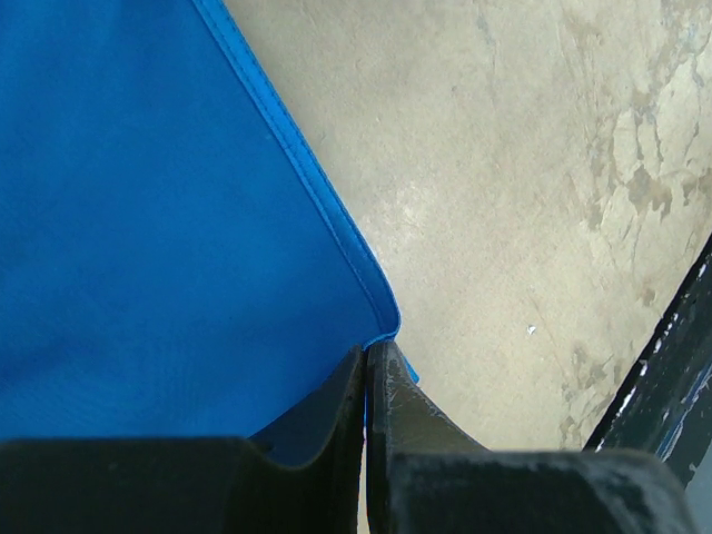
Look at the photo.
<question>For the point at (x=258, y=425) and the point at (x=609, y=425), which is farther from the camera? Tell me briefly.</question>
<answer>Farther: the point at (x=609, y=425)</answer>
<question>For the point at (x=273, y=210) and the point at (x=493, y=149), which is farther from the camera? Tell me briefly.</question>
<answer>Farther: the point at (x=493, y=149)</answer>
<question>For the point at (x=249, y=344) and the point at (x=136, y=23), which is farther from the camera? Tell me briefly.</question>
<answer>Farther: the point at (x=249, y=344)</answer>
